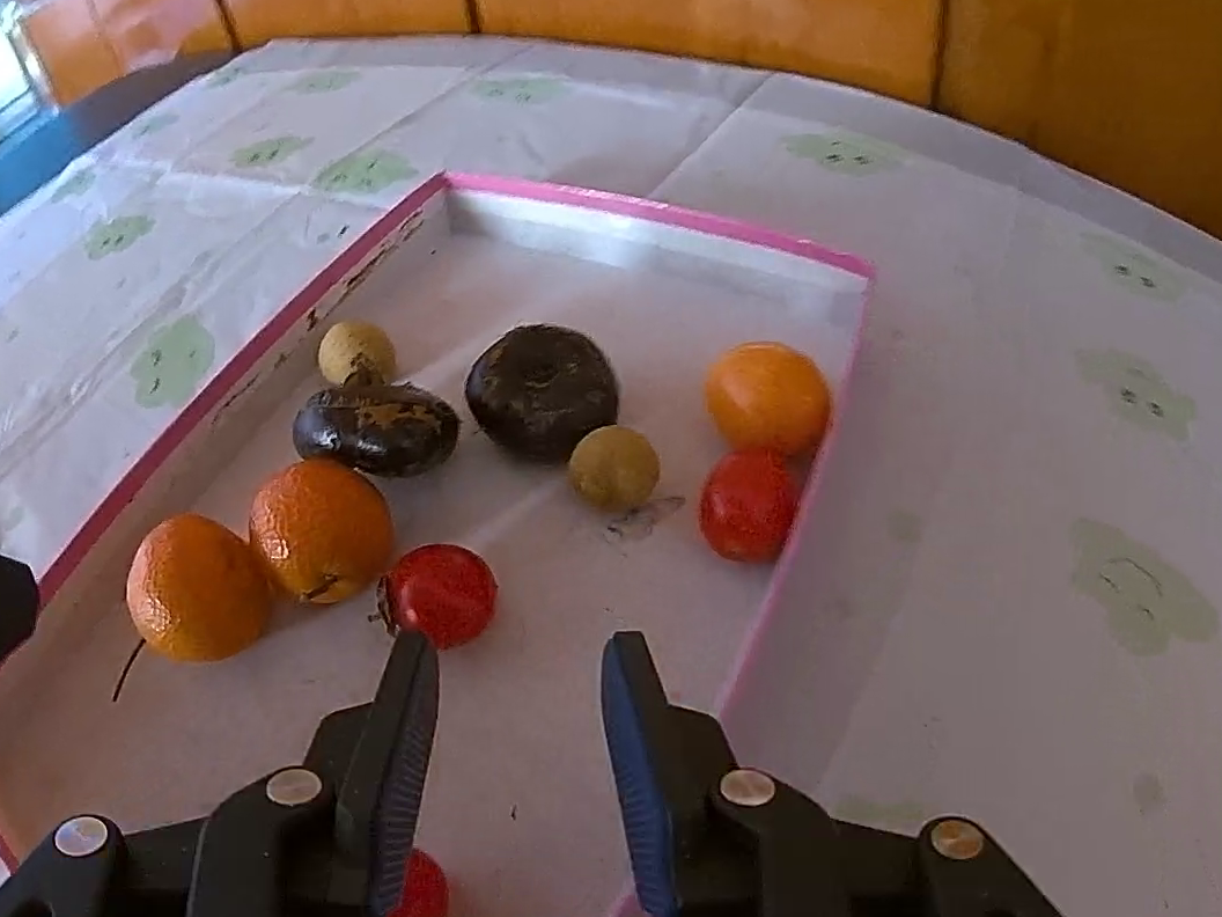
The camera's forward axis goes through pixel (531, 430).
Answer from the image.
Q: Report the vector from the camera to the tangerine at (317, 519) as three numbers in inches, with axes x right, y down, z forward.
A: (-2.1, 0.6, 7.1)
